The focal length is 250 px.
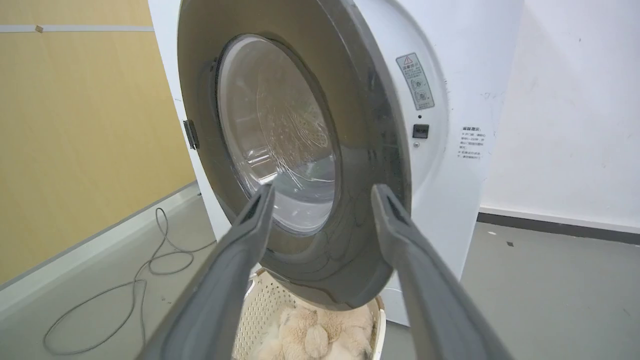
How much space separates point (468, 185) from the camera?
36.7cm

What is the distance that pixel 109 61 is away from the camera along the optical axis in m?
0.844

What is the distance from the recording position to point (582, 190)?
2.380ft

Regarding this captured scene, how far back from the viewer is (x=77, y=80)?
0.774 metres

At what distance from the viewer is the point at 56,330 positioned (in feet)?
2.069

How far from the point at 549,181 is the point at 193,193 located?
4.884ft

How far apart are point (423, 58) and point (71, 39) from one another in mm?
1073

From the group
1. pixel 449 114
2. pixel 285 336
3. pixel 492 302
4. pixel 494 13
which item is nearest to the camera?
pixel 494 13

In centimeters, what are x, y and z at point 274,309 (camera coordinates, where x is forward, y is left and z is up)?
(61.9, 11.4, -33.2)

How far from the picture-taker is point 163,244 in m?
0.949

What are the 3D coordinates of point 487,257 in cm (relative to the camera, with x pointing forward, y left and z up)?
(75.9, -52.9, -24.8)

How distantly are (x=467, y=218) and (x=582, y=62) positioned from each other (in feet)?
2.068

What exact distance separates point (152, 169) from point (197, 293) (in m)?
1.217

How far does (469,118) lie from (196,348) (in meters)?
0.378

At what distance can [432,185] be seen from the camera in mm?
393

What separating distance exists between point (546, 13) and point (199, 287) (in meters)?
0.936

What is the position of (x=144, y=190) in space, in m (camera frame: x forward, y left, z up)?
(1.039, 0.754, -0.047)

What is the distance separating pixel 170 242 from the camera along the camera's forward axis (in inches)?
37.63

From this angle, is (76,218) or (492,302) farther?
(76,218)

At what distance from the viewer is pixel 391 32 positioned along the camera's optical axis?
335 millimetres

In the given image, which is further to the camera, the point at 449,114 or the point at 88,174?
the point at 88,174

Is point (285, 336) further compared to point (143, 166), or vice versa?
point (143, 166)

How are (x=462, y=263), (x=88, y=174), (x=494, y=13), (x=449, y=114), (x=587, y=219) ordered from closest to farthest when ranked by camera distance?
1. (x=494, y=13)
2. (x=449, y=114)
3. (x=462, y=263)
4. (x=587, y=219)
5. (x=88, y=174)
